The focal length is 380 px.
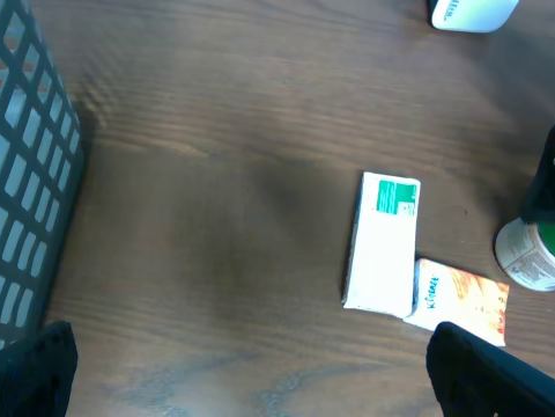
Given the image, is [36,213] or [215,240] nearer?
[36,213]

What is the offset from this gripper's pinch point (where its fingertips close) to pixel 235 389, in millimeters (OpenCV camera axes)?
(-26, 109, 198)

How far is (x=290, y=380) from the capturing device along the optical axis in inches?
11.80

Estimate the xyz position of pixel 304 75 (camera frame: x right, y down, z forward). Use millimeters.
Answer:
(30, -148, 422)

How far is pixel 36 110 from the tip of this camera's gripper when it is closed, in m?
0.241

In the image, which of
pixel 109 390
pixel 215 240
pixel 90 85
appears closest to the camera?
pixel 109 390

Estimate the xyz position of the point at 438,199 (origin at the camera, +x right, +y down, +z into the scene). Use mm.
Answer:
(155, -8, 374)

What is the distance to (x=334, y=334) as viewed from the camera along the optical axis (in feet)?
1.038

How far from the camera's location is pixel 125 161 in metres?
0.363

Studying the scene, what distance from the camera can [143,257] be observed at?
1.073ft

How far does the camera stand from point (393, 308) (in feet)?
0.999

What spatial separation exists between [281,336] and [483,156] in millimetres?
274

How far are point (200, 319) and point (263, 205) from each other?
11.7 centimetres

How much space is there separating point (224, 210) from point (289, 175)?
0.239 feet

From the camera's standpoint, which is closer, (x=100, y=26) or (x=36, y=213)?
(x=36, y=213)

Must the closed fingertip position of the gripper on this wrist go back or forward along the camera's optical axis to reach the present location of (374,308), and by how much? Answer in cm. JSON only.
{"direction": "forward", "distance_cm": 21.1}

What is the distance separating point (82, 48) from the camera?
416mm

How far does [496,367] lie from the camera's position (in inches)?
2.89

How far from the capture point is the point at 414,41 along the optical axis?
0.455m

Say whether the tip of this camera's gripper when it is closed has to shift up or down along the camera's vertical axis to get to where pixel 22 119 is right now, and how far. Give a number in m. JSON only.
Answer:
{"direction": "up", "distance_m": 0.090}

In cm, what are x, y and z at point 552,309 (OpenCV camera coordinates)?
(23.7, 8.8, 34.0)

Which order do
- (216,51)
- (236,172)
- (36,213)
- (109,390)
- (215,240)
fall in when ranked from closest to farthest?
1. (36,213)
2. (109,390)
3. (215,240)
4. (236,172)
5. (216,51)

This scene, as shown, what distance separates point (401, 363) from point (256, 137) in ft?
0.805

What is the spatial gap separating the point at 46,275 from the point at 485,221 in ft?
1.290

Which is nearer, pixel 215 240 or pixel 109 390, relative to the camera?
pixel 109 390

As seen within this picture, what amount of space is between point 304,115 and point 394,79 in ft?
0.381

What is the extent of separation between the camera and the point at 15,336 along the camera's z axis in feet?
0.819
